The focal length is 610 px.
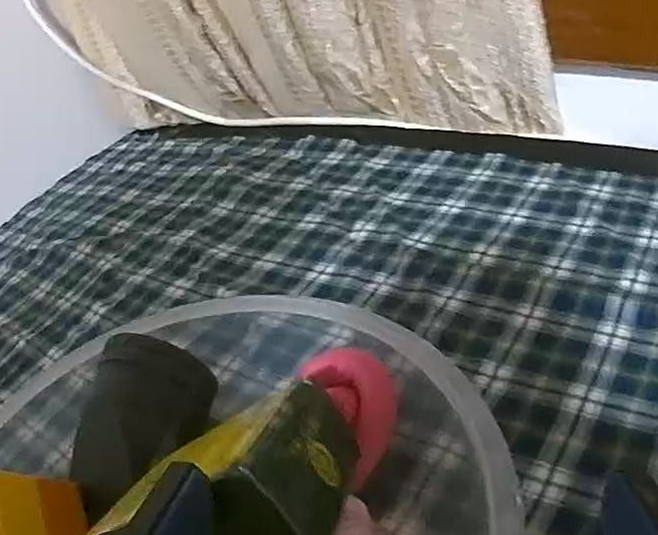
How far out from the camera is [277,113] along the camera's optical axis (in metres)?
0.509

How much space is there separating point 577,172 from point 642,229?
74 mm

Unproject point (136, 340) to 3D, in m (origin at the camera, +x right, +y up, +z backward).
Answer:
(-0.073, -0.027, -0.224)

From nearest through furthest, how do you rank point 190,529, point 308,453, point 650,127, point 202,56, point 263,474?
1. point 190,529
2. point 263,474
3. point 308,453
4. point 650,127
5. point 202,56

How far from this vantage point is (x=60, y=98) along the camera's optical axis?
21.68 inches

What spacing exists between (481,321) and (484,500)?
11.7 cm

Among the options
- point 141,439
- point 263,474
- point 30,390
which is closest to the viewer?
point 263,474

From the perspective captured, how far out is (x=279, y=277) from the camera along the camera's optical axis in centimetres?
33.0

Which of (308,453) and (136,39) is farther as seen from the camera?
(136,39)

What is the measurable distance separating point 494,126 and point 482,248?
0.488 feet

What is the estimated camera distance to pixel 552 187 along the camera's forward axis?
33.9cm

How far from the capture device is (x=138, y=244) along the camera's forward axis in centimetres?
40.1

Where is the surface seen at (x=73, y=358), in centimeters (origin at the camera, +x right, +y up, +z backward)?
(-11.8, -3.9, -26.1)

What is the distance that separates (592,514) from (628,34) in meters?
0.285

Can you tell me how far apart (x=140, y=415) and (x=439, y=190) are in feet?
0.758

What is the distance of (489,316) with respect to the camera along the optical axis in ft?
0.862

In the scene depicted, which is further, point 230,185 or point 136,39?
point 136,39

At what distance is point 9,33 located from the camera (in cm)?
49.4

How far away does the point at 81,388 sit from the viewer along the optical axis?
26.3 centimetres

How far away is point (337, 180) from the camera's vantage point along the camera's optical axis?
0.407m

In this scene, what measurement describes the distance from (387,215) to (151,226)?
0.571ft

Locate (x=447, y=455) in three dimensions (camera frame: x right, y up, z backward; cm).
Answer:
(4.2, -6.7, -20.8)

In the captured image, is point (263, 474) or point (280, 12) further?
point (280, 12)
